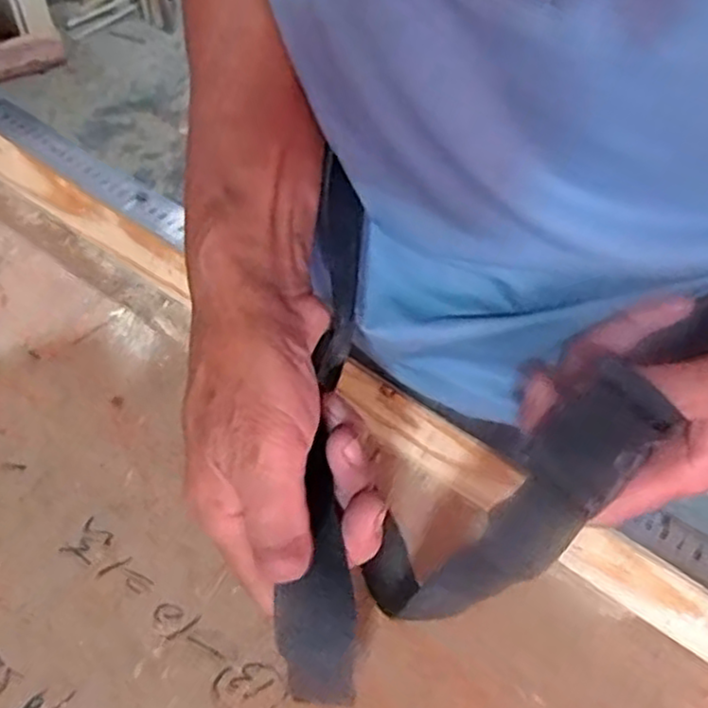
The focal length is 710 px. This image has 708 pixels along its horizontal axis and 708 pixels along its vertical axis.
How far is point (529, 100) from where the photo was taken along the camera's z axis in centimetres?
22.3

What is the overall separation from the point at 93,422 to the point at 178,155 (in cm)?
172.6

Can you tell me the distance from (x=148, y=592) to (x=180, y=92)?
220.5 centimetres

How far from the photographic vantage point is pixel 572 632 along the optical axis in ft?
1.420

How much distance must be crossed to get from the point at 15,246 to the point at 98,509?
25.6 centimetres

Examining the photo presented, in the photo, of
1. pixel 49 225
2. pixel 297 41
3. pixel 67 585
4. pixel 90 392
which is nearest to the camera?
pixel 297 41

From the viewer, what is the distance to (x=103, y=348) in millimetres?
513

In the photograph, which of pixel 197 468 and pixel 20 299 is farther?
pixel 20 299

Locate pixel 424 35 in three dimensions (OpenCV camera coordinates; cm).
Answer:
(2.0, -9.2, 22.2)

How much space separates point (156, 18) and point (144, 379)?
93.55 inches

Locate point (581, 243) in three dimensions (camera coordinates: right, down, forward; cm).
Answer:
(8.0, -3.8, 27.0)

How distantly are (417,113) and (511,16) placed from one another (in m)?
0.055

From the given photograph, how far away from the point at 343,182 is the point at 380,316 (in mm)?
66

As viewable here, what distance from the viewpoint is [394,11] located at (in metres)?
0.220

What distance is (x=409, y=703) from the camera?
382 millimetres

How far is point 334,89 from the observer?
28.3 centimetres

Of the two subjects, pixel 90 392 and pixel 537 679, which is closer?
pixel 537 679

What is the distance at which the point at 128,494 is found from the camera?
43.6 centimetres

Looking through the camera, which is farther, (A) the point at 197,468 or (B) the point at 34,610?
(B) the point at 34,610

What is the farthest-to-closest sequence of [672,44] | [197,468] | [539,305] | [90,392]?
[90,392] > [539,305] > [197,468] > [672,44]

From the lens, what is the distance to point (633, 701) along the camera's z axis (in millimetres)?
408

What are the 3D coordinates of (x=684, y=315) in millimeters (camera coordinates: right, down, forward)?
(134, -14, 311)

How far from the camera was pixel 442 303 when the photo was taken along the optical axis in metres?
0.342
